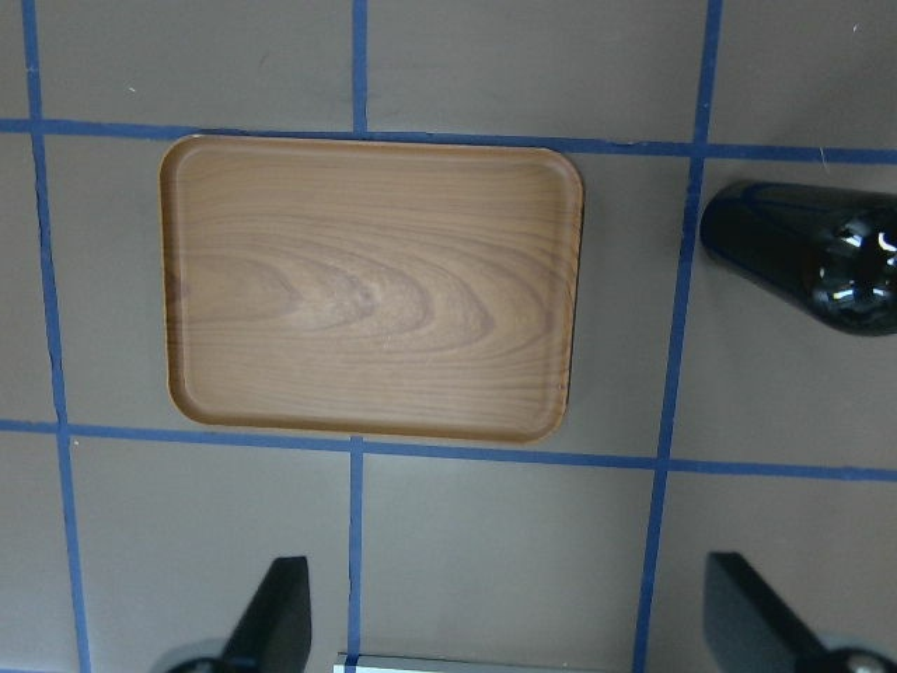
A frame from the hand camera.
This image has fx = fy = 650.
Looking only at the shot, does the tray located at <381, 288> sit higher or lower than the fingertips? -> Higher.
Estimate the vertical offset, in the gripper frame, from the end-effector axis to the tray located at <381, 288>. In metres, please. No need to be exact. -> 0.06 metres up.
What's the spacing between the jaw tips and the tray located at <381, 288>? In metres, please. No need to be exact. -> 0.35 metres.
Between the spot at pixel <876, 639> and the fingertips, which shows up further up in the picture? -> The fingertips.
